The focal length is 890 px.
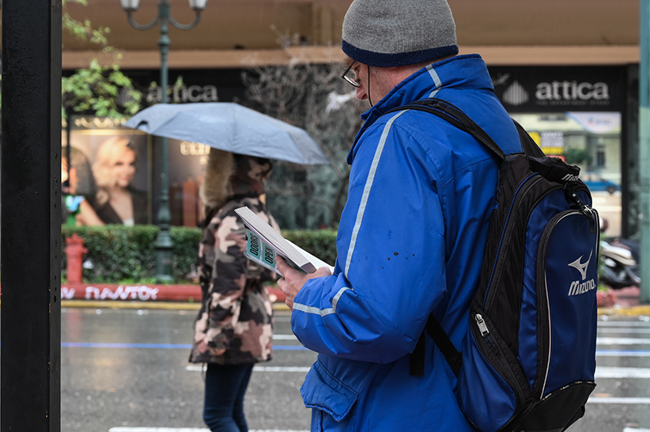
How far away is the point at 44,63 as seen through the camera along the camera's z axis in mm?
2201

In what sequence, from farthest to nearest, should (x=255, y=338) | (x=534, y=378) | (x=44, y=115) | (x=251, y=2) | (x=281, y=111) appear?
1. (x=251, y=2)
2. (x=281, y=111)
3. (x=255, y=338)
4. (x=44, y=115)
5. (x=534, y=378)

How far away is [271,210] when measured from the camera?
19.9 meters

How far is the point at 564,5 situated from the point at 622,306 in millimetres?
7676

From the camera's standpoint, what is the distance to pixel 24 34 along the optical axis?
2.20 meters

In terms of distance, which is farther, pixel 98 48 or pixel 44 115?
pixel 98 48

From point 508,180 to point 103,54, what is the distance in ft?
65.7

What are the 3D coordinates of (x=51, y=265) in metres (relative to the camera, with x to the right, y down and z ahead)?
(-0.67, 0.12, 2.23)

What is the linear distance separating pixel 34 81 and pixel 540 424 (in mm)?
1432

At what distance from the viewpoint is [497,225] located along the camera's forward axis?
190 cm

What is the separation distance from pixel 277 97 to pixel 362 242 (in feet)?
53.9

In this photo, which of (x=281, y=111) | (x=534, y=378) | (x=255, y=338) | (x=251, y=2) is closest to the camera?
(x=534, y=378)

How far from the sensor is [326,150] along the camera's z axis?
17261mm

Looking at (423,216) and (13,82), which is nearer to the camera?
(423,216)

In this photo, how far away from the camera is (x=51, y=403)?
2.26 m

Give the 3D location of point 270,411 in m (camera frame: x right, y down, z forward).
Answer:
(-0.45, 1.64, 7.56)

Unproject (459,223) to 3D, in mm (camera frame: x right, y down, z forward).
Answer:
(295, 16, 1932)

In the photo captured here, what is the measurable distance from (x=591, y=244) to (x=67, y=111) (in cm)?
1915

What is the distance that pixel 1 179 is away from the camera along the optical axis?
2172mm

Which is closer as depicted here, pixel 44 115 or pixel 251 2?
pixel 44 115

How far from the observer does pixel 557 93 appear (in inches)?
786

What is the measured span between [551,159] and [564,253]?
0.25 metres

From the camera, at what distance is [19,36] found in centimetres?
220
